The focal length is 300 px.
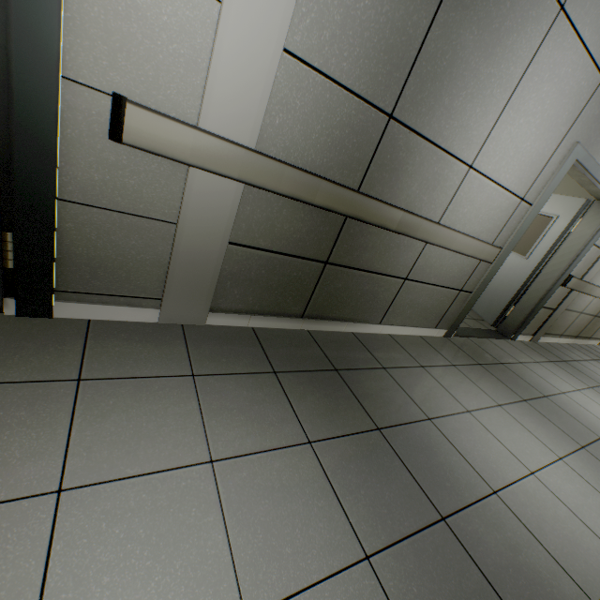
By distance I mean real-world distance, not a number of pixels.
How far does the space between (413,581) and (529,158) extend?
10.1ft

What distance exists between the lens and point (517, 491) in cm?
176

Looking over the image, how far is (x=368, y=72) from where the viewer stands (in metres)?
1.65

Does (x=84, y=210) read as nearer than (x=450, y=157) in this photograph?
Yes

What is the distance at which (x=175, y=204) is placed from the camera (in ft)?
5.22

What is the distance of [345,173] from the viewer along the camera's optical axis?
1.92 m

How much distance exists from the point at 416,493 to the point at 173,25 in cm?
237

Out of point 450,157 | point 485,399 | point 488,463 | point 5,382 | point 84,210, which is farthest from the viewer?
point 485,399

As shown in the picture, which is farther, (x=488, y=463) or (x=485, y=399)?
(x=485, y=399)

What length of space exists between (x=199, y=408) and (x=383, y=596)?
3.35 ft

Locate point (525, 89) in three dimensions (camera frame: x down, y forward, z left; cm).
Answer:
(-151, 215, -162)

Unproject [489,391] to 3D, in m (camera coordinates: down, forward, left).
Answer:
(0.84, 2.76, -1.75)

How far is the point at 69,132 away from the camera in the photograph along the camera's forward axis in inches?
49.9

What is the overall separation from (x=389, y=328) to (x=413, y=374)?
603 mm

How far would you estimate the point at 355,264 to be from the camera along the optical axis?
2377 millimetres

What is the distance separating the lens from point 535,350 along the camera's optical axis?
4.54 metres

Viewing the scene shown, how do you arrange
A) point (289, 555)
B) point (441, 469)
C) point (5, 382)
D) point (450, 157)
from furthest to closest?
point (450, 157) > point (441, 469) > point (5, 382) > point (289, 555)

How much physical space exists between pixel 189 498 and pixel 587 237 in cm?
512

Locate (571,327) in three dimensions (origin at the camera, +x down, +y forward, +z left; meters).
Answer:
(0.50, 5.44, -4.92)

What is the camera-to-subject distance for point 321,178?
5.90ft

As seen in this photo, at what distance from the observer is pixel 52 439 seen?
3.63 feet

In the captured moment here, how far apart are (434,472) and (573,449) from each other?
166 cm

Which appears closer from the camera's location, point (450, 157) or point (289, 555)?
point (289, 555)
